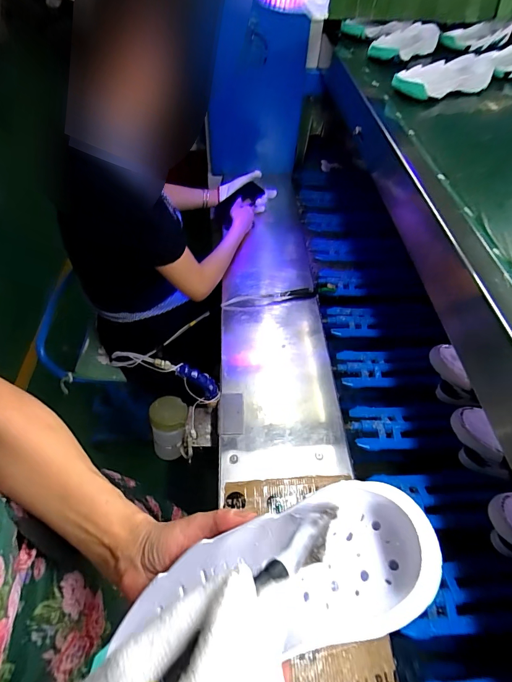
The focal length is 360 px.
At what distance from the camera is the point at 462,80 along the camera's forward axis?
0.697 m

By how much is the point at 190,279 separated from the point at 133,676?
710 millimetres

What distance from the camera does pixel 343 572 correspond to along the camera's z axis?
228 mm

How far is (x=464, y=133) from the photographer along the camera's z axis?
1211 mm

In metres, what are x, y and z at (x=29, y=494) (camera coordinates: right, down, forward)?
(-0.201, 0.136, 0.319)

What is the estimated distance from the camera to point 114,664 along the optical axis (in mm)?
164

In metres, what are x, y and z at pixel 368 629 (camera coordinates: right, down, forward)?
(0.065, 0.167, 0.208)

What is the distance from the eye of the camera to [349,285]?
984 mm

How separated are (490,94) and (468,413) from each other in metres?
0.682

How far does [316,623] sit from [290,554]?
4.1cm

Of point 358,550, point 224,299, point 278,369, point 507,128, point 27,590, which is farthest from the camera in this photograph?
point 507,128

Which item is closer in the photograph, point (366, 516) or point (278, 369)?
point (366, 516)

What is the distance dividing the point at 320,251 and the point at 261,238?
0.191m

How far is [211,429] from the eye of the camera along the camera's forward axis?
73.9 centimetres

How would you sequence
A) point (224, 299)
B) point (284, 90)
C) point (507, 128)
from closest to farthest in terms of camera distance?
1. point (224, 299)
2. point (284, 90)
3. point (507, 128)

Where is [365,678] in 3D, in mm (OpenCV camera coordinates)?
(143, 442, 470)

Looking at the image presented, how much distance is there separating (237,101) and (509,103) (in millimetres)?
877

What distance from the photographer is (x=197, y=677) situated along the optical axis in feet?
0.484

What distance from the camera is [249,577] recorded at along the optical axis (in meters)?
0.186

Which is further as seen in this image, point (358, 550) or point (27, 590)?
point (27, 590)

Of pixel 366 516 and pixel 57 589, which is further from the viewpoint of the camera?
pixel 57 589

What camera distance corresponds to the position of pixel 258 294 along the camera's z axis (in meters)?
0.875

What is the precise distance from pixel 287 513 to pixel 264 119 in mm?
1266
